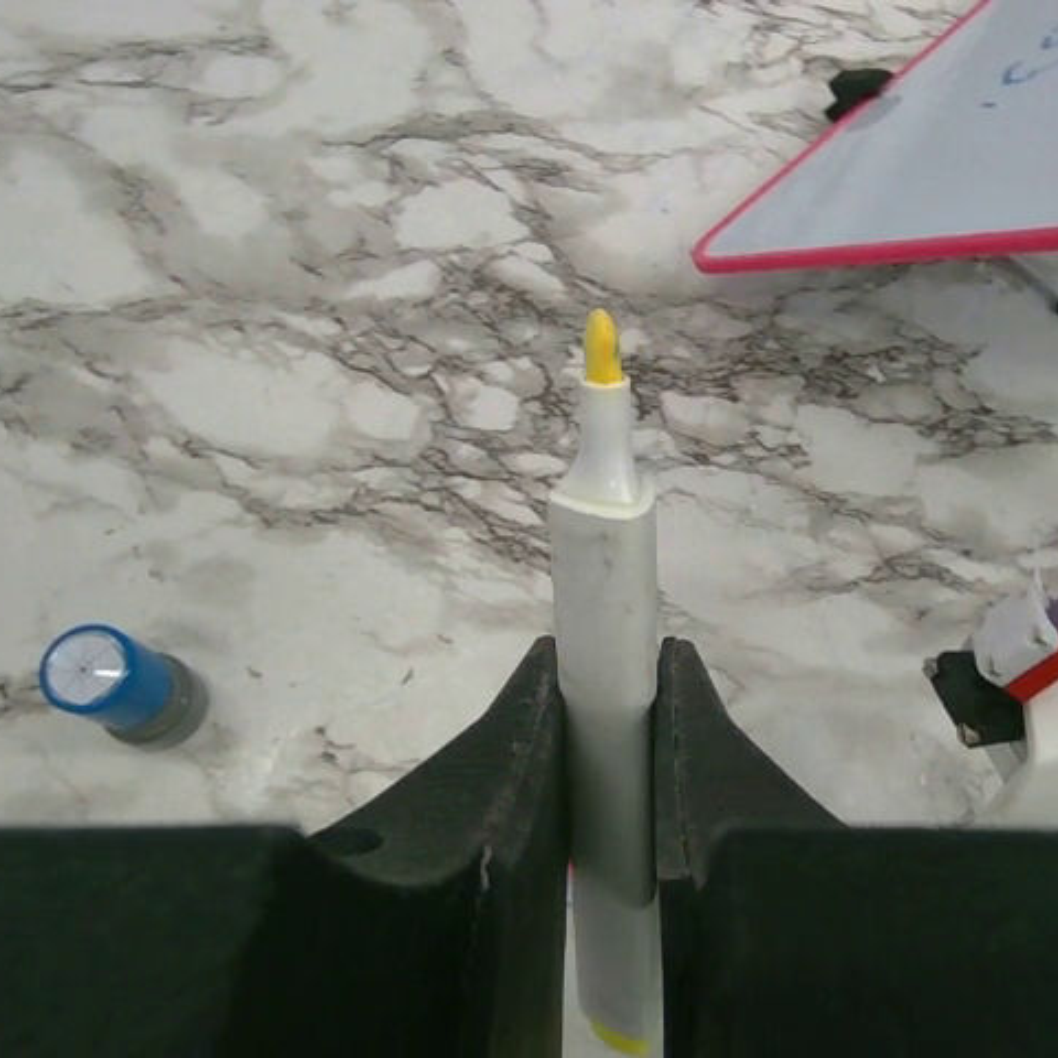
At its longest, the blue cap measures roughly 38 mm.
Edge to edge, the blue cap spans 26 mm.
For the blue cap versus the thin white-barrelled pen, closer to the camera is the thin white-barrelled pen.
